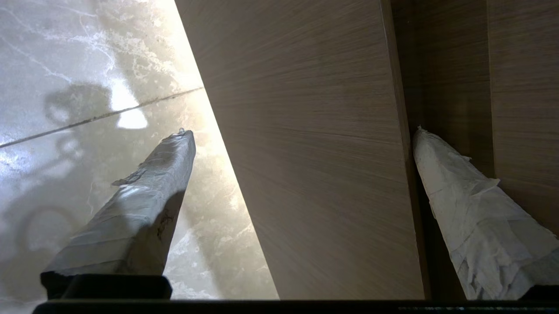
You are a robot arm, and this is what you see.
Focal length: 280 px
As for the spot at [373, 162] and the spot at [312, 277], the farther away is the spot at [312, 277].
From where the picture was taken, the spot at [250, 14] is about 16.9 cm away.
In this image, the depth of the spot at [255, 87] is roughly 19.9 cm.
